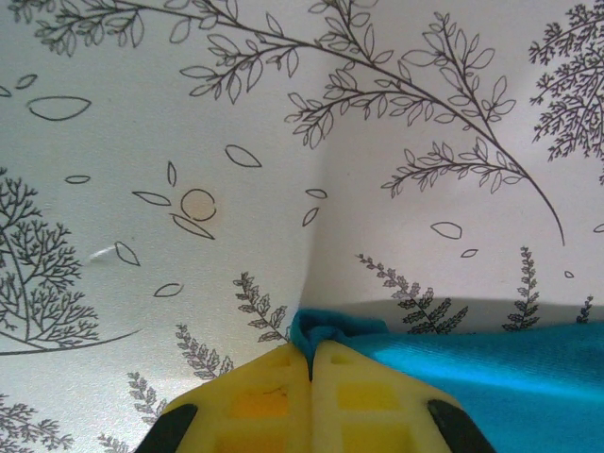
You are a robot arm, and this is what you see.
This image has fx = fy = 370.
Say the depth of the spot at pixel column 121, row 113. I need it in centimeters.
The spot at pixel column 121, row 113 sits 7.2 centimeters from the camera.
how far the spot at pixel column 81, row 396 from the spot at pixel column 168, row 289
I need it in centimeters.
distance from the spot at pixel column 81, row 396 to the spot at pixel column 168, row 289 is roughly 3.7 centimeters
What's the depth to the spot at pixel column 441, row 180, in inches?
Along the camera's viewing axis, the spot at pixel column 441, row 180 is 3.4 inches out.
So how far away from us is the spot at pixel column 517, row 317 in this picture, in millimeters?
The camera is separated from the spot at pixel column 517, row 317 by 100 millimeters.
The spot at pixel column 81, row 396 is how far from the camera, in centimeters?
The distance between the lens and the spot at pixel column 81, row 396 is 9.0 centimeters.
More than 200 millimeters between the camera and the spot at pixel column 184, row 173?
no
